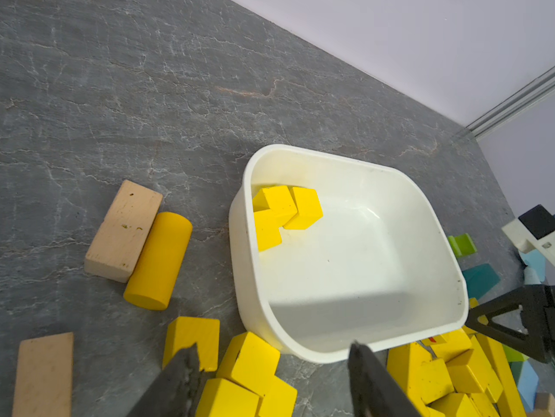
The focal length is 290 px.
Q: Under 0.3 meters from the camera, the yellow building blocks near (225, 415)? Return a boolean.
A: True
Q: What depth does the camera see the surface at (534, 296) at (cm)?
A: 29.0 centimeters
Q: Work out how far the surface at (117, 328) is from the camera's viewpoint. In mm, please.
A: 194 millimeters
